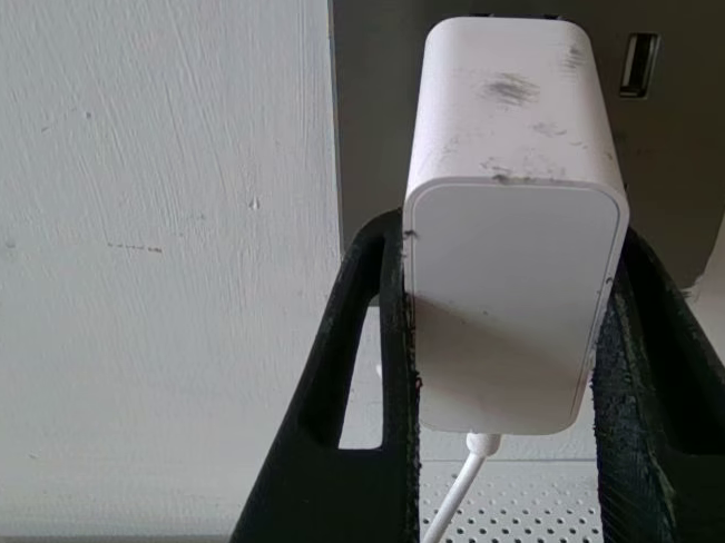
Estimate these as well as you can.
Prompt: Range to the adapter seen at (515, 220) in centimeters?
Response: Close to 10.0 cm.

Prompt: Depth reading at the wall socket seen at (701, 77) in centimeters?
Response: Close to 14.0 cm.

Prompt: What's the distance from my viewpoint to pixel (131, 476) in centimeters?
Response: 24.1 cm.

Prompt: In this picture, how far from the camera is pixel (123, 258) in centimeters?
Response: Approximately 18.8 cm.

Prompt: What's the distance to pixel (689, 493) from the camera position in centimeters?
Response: It's roughly 7.2 cm from the lens.

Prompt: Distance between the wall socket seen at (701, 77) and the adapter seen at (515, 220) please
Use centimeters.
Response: About 7.0 cm.

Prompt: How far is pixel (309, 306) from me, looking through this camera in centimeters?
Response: 19.3 cm.

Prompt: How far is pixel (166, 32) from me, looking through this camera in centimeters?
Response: That's 15.2 cm.

